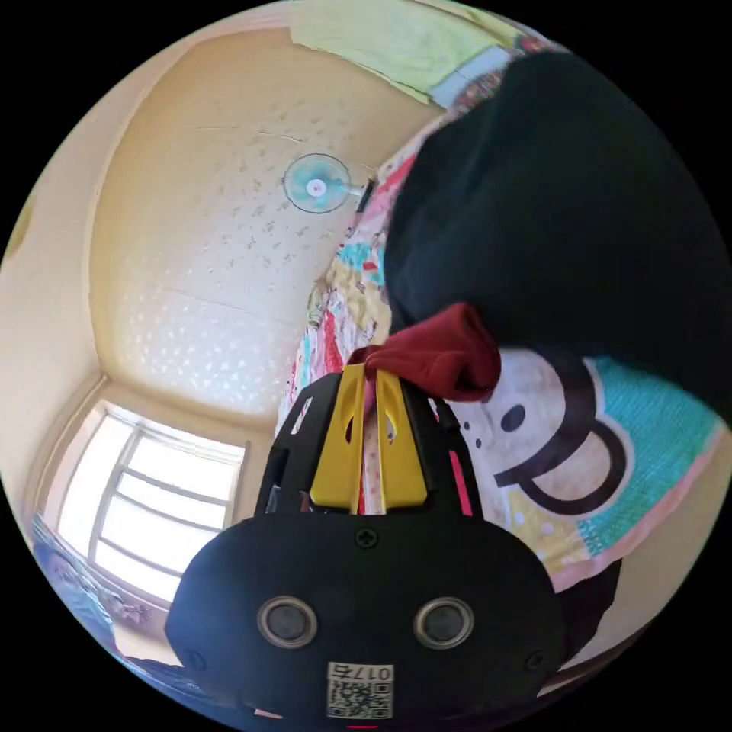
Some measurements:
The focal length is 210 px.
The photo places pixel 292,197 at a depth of 98.5 centimeters.
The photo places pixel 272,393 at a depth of 217.6 centimeters.
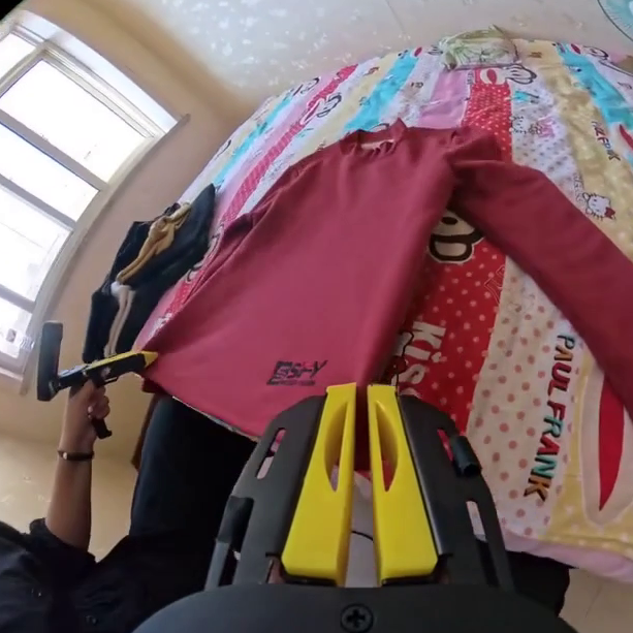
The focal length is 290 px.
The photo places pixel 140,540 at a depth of 40.1 centimeters.
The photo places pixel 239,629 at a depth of 3.1 centimeters.
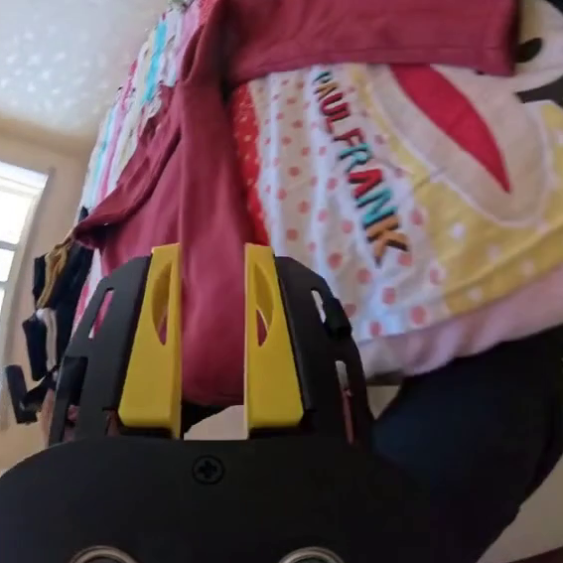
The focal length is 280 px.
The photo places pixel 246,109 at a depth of 30.1 centimeters.
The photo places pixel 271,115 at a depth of 26.2 centimeters.
